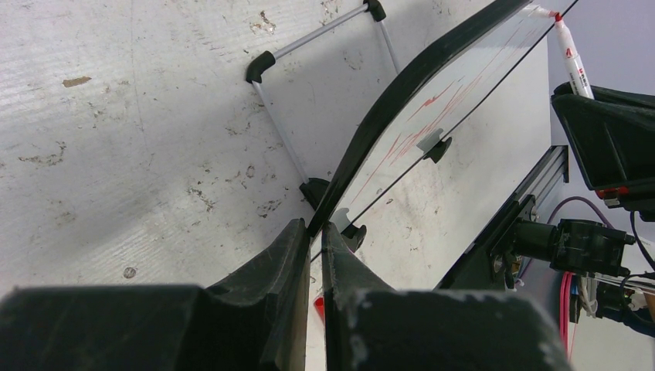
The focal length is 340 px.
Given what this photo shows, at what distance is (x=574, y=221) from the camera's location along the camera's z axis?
20.05 inches

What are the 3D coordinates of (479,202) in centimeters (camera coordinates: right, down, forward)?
(22.8, 2.0, 49.5)

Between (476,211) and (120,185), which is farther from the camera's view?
(476,211)

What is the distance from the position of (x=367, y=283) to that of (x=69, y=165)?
17.5 cm

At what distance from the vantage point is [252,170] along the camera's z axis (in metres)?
0.243

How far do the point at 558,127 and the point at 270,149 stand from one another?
2.322 ft

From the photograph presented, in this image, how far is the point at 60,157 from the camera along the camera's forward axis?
0.170 m

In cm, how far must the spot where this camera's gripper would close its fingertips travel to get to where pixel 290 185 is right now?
12.2

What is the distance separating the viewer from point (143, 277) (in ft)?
0.665

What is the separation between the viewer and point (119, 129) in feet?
0.609

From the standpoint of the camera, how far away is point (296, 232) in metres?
0.124

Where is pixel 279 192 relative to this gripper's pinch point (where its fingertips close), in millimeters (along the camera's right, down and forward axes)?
(-31, -14, 112)

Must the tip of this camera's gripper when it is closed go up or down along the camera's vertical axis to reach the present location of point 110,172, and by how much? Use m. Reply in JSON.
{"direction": "up", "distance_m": 0.026}

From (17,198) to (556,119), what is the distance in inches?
33.23

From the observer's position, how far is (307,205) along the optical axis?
0.281 metres

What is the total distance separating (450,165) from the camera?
16.87 inches

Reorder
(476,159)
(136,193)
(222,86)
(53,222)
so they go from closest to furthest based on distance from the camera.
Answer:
(53,222)
(136,193)
(222,86)
(476,159)

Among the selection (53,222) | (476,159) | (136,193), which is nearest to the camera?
(53,222)

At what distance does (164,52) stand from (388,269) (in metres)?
0.291

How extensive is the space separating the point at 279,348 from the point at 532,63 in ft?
2.197

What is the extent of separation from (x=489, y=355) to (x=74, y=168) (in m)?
0.208

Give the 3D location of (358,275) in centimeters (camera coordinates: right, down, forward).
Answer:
(0.8, 2.2, 8.4)

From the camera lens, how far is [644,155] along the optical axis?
239 mm

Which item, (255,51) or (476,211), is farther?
(476,211)

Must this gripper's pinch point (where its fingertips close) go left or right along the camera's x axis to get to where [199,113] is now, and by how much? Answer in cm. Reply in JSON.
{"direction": "left", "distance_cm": 7.6}

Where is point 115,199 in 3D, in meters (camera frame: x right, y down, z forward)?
(-0.119, 0.006, 0.188)

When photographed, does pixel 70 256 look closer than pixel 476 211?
Yes
